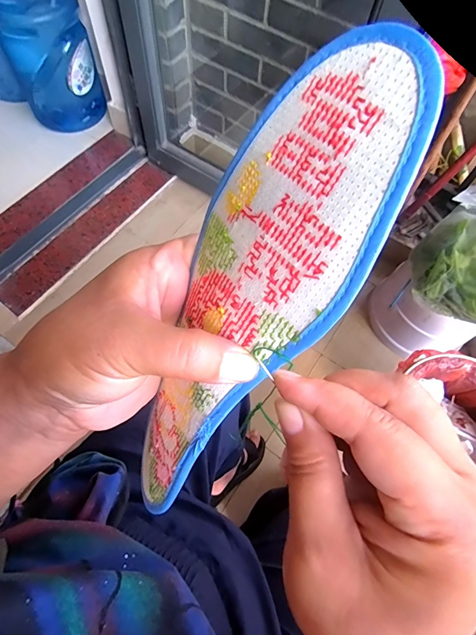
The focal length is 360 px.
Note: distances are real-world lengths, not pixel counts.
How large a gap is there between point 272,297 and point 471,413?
885 millimetres

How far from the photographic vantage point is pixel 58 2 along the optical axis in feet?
3.390

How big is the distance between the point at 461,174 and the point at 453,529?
48.64 inches

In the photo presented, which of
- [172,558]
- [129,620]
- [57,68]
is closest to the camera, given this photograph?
[129,620]

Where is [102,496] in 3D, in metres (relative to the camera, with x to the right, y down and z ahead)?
(-0.115, 0.151, 0.303)

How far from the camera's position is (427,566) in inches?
4.18

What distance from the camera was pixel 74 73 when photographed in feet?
3.933

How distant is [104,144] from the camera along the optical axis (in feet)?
4.474

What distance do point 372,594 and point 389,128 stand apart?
0.142 meters

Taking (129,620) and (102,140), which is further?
(102,140)

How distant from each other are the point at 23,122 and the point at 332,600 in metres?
1.723

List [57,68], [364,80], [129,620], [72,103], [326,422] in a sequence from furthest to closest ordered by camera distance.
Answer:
1. [72,103]
2. [57,68]
3. [129,620]
4. [326,422]
5. [364,80]

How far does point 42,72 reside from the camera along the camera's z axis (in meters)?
1.185

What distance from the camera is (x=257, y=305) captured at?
141mm

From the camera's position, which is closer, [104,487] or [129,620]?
[129,620]

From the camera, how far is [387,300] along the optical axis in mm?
1046

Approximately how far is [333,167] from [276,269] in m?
0.039

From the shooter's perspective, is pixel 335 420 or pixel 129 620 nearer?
pixel 335 420

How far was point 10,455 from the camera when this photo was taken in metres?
0.186

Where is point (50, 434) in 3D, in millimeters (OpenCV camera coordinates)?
(-94, 59, 180)

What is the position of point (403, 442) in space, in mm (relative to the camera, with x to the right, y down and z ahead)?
(54, 41, 117)

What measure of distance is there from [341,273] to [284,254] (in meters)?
0.023

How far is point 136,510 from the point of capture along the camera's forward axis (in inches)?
13.38
